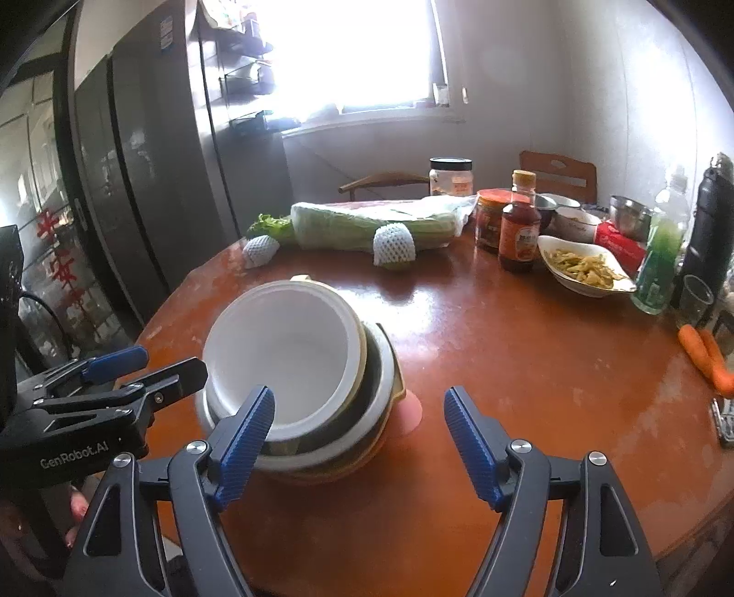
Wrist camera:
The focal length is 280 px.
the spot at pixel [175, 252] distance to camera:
97.9 cm.
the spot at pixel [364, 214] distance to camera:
43.3 cm.
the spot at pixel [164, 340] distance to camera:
34.6 cm.
